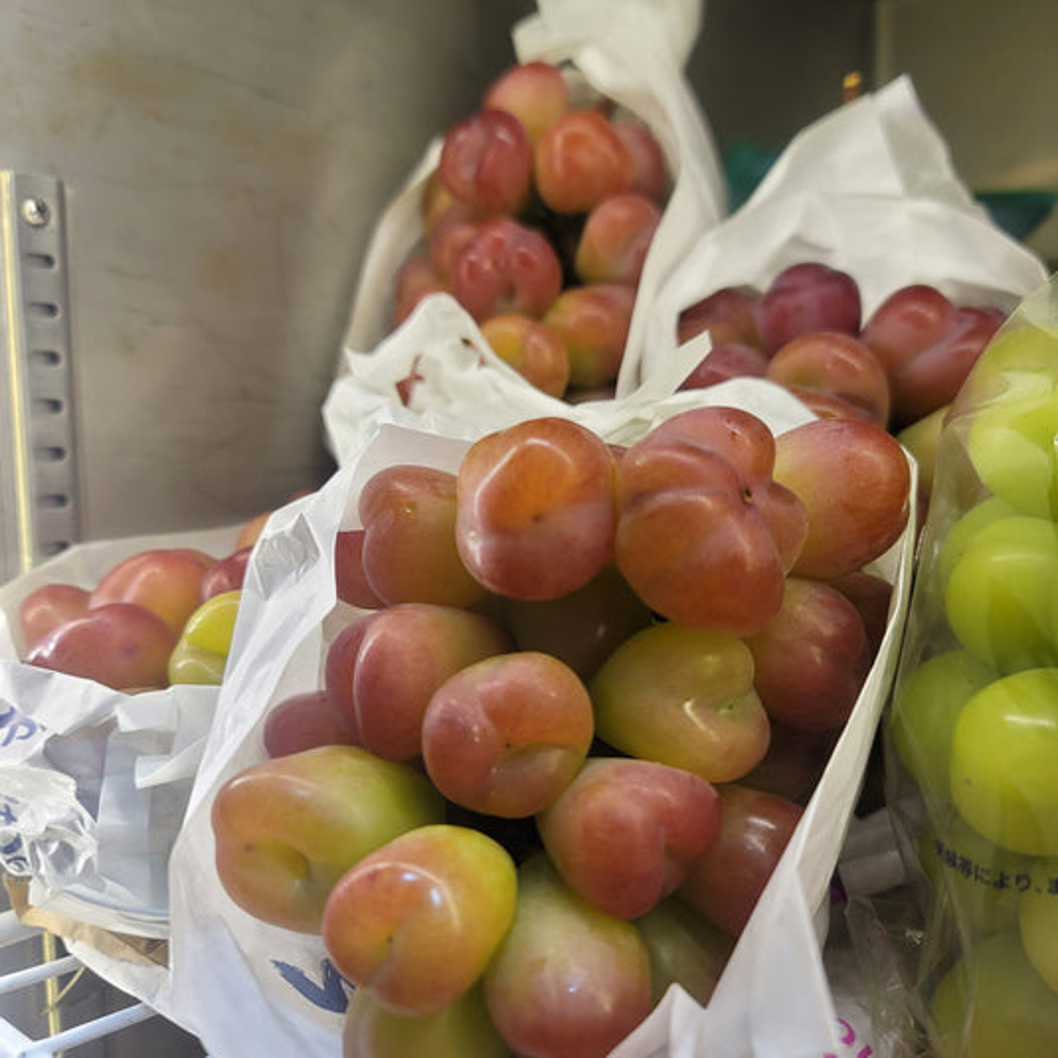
depth to the bunch of red grapes at 542,228 (millimeters)	565
the white plastic bag at 287,659 width across (millimeters)	126
greater camera distance (the yellow-green grape at 204,641, the white plastic bag at 287,659)	yellow-green grape
3D distance between the yellow-green grape at 204,641 and the bunch of red grapes at 542,228 (millimeters)	236
